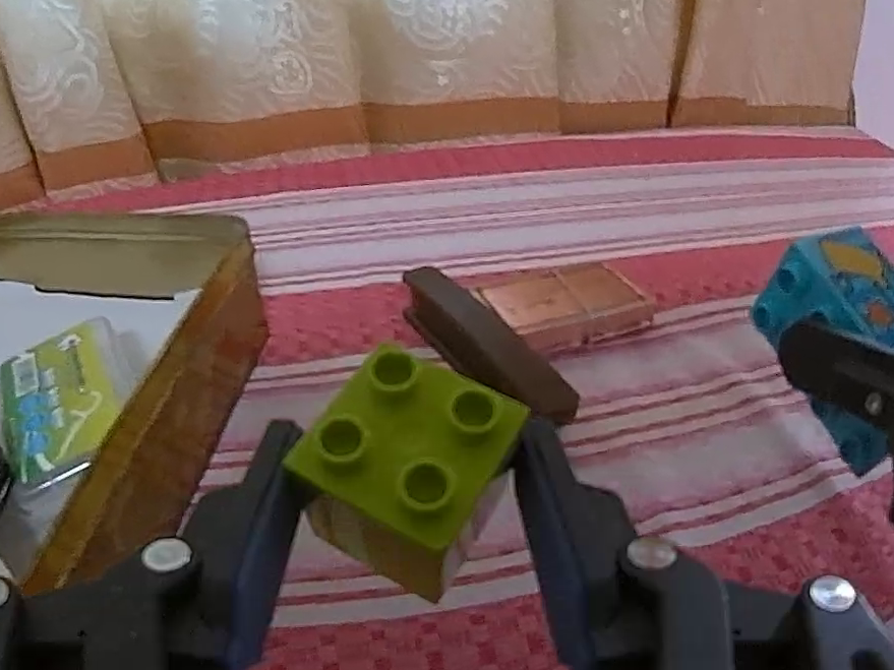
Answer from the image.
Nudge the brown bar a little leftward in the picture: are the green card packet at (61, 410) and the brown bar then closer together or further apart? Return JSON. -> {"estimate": "closer together"}
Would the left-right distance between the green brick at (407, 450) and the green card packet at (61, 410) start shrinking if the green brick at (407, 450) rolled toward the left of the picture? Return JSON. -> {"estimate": "yes"}
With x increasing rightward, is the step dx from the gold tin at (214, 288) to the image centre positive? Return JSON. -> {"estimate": "yes"}
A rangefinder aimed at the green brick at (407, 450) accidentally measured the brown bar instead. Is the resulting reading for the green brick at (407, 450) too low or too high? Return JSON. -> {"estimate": "too high"}
